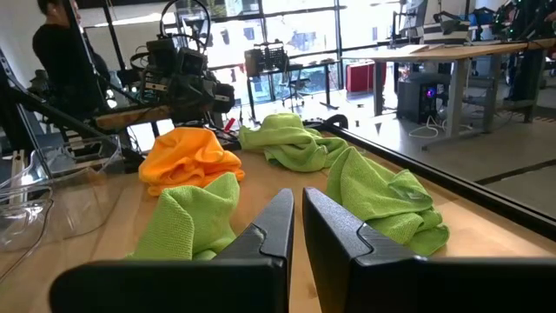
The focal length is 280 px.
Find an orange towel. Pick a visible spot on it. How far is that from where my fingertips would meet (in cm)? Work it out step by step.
Where the fingertips would meet: pixel (303, 203), depth ≈ 10.9 cm
Orange towel: pixel (188, 160), depth ≈ 53.9 cm
Ahead = object depth - fingertip depth = 53.9 - 10.9 = 43.0 cm
Right of the fingertips ≈ -17.9 cm
Down from the fingertips ≈ -0.8 cm
Straight-line distance = √(ahead² + right² + down²) = √(43.0² + (-17.9)² + (-0.8)²) = 46.6 cm
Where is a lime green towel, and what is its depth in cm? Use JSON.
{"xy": [188, 234], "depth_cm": 24.4}
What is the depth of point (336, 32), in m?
3.805
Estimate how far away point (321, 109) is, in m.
4.204
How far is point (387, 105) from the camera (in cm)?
397.1
